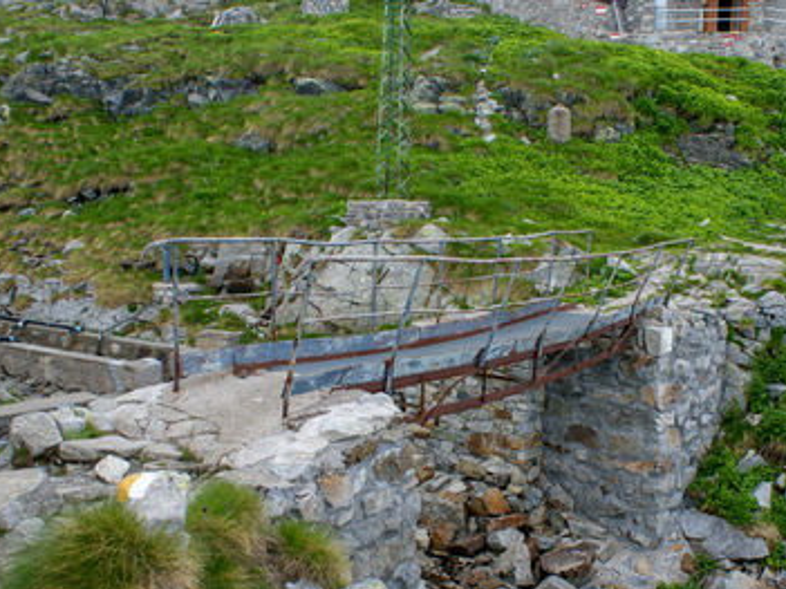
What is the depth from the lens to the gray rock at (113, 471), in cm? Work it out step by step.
Edge pixels: (97, 462), (125, 476)
Actual size across the line of sight: about 22.1 cm
Size in pixels = sqrt((125 - 97)^2 + (476 - 462)^2) = 31 px
Focal length: about 700 px
Distance from the camera = focal length * actual size / size in pixels = 700 * 22.1 / 31 = 499.0 cm
